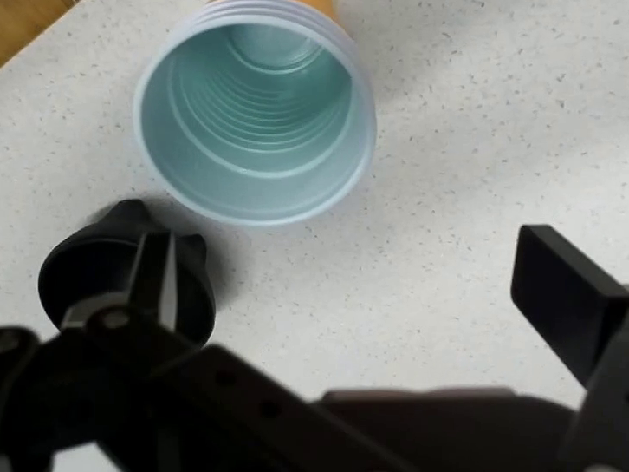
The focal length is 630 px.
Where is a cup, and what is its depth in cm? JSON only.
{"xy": [256, 129], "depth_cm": 31.0}
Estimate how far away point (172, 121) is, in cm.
27.9
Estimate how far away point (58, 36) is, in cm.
38.6
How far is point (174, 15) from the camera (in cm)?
36.5
